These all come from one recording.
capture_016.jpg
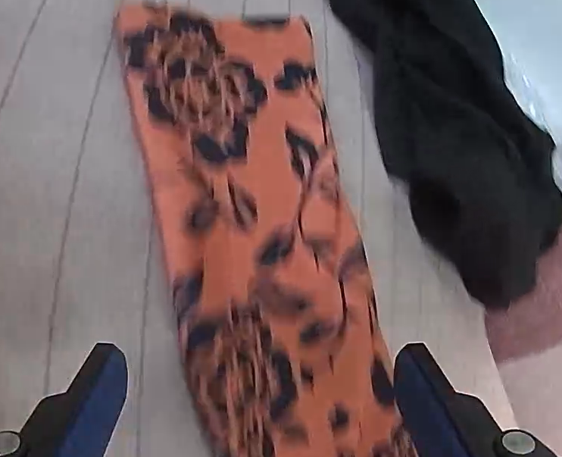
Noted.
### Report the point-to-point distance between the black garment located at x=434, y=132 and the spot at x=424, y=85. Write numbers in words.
Five centimetres.

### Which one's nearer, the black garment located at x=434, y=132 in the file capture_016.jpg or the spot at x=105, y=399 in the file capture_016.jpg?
The spot at x=105, y=399 in the file capture_016.jpg.

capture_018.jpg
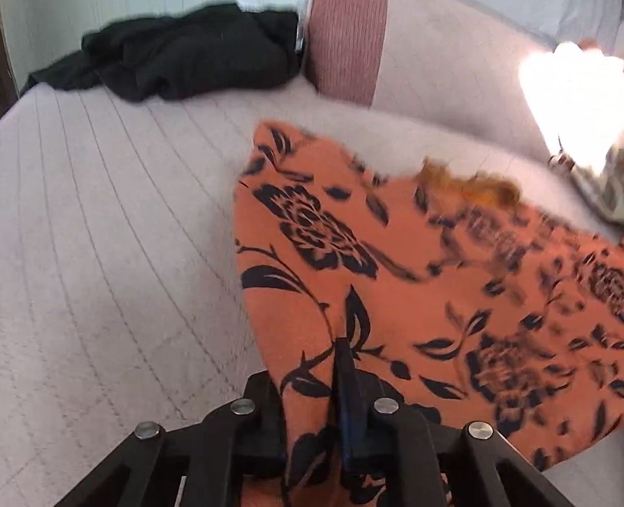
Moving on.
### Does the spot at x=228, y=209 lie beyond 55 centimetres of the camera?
No.

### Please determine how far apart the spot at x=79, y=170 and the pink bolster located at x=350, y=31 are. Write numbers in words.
Thirty-nine centimetres.

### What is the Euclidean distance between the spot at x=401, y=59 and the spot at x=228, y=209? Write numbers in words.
Thirty-five centimetres.

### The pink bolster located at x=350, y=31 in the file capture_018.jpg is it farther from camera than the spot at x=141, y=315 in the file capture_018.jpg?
Yes.

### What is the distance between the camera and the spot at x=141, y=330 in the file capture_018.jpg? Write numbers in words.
Seventeen centimetres.

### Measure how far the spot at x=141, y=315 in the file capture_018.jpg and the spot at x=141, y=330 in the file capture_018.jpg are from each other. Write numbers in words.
One centimetre.

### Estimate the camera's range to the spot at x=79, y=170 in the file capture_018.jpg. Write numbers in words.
Twenty-four centimetres.

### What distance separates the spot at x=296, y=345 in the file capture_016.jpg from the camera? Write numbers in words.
Twenty-two centimetres.

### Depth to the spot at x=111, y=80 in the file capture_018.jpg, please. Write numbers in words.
Thirty centimetres.

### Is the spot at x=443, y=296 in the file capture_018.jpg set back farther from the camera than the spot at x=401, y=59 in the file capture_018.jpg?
No.

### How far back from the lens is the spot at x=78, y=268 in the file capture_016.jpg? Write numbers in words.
Sixteen centimetres.

